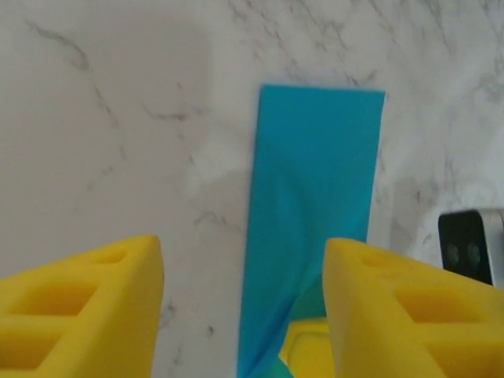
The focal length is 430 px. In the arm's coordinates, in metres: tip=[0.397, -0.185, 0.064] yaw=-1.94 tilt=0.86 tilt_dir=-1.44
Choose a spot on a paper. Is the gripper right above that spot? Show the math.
Paper: at (317, 183)
Where the gripper would land: (124, 204)
Offset right in the picture ≈ 0.100 m
Offset up in the picture ≈ -0.012 m, after correcting for the viewing angle (in raw pixels, the point is above the landing spot)
Picture right, in the arm's axes = (cos(yaw), sin(yaw)) = (cos(-1.94), sin(-1.94)) = (-0.361, -0.933)
Picture up, in the arm's axes = (-sin(yaw), cos(yaw)) = (0.933, -0.361)
Move = offset right * picture right + offset up * picture up = 0.100 * (-0.361, -0.933) + (-0.012) * (0.933, -0.361) = (-0.047, -0.089) m
Goal = tip + move = (0.397, -0.185) + (-0.047, -0.089) = (0.350, -0.274) m
Distance to move = sqrt((-0.047)^2 + (-0.089)^2) = 0.101 m
Lined up (within 0.02 m)? 0.101 >= 0.02, so no
